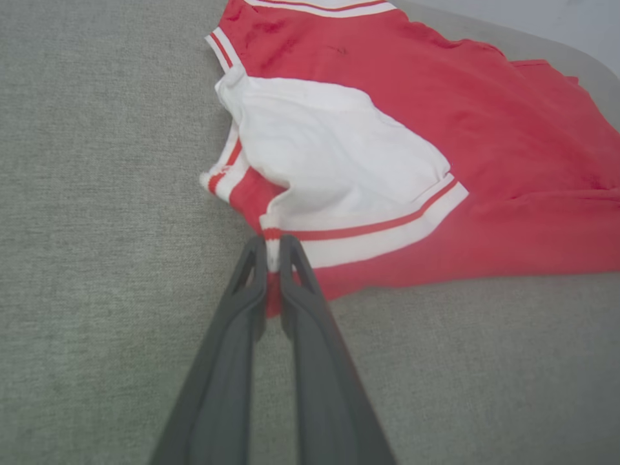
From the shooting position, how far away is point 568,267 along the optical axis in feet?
0.77

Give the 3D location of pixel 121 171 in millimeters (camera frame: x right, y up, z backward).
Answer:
(-100, 32, -158)

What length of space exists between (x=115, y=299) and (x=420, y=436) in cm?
16.3

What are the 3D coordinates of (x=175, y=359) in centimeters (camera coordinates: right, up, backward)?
(-5.9, -5.6, -13.7)

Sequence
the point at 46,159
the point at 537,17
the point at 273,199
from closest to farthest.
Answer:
the point at 273,199, the point at 46,159, the point at 537,17

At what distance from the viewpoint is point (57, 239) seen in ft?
0.45

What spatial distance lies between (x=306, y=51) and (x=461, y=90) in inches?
5.59

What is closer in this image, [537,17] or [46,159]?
[46,159]

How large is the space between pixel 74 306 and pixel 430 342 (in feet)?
0.59

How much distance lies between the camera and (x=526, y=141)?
276 millimetres

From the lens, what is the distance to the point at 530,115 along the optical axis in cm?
28.6

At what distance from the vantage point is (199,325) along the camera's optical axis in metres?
0.14

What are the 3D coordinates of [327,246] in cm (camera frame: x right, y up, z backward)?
(0.8, -0.6, -14.0)

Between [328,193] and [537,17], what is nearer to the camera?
[328,193]

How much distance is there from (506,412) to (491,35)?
40.2 centimetres

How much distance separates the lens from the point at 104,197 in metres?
0.15

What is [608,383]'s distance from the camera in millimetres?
221

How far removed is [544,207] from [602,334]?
9.8 centimetres

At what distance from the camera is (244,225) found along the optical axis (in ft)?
0.55

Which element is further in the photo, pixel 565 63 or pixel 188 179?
pixel 565 63

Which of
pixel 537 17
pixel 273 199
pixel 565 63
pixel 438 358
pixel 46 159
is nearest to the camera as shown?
pixel 273 199

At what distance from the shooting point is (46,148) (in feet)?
0.49

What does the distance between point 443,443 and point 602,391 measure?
0.14 meters
